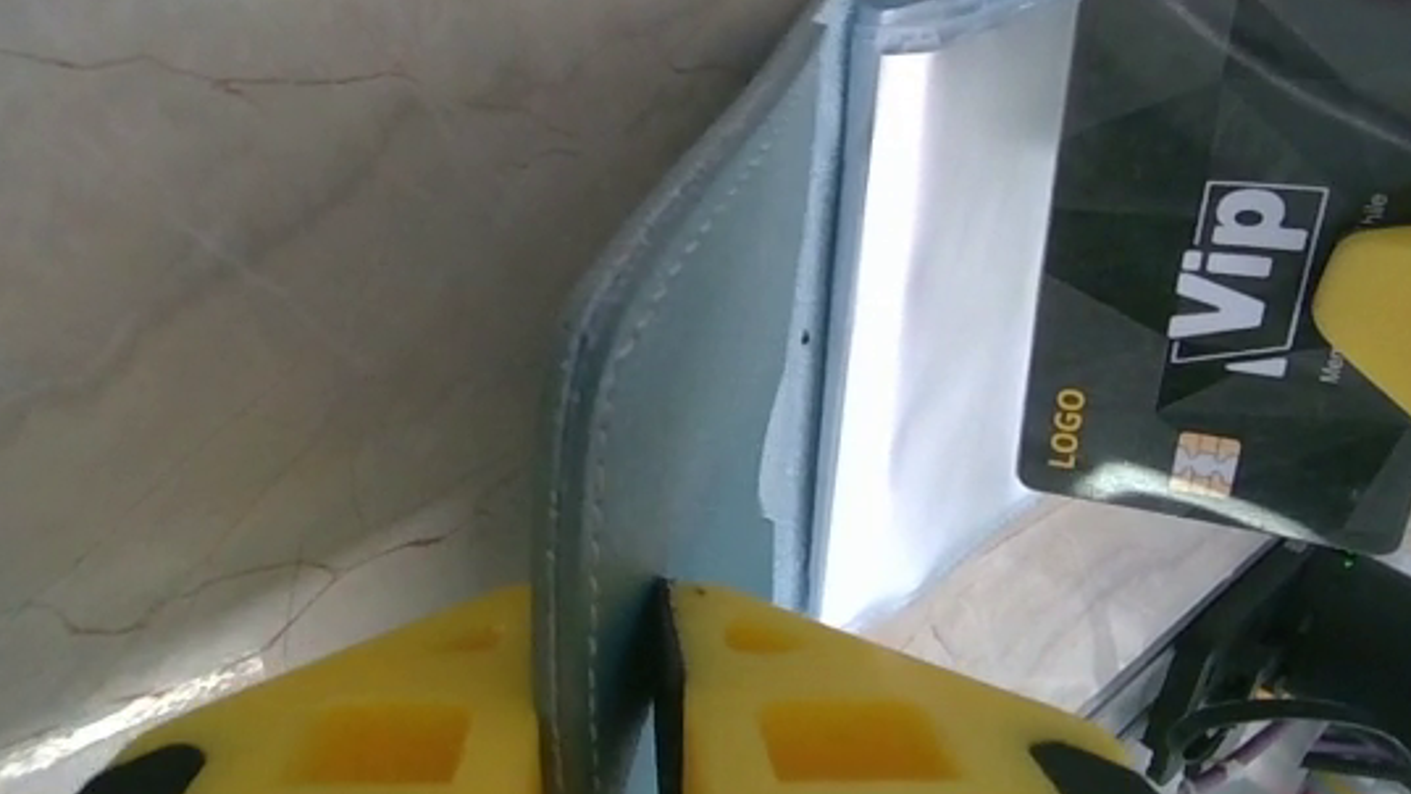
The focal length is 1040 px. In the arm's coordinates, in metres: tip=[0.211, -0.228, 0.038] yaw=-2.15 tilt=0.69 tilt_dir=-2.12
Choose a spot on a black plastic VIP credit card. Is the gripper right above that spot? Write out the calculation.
Black plastic VIP credit card: at (1238, 272)
Going straight down, the gripper lands at: (466, 507)
Offset right in the picture ~ 0.109 m
Offset up in the picture ~ 0.005 m
Picture right, in the arm's axes = (cos(yaw), sin(yaw)) = (cos(-2.15), sin(-2.15)) = (-0.547, -0.837)
Picture up, in the arm's axes = (-sin(yaw), cos(yaw)) = (0.837, -0.547)
Move = offset right * picture right + offset up * picture up = 0.109 * (-0.547, -0.837) + 0.005 * (0.837, -0.547) = (-0.055, -0.094) m
Target = tip + move = (0.211, -0.228) + (-0.055, -0.094) = (0.156, -0.322) m
Distance to move = sqrt((-0.055)**2 + (-0.094)**2) = 0.109 m
Lined up (within 0.02 m)? 0.109 >= 0.02, so no
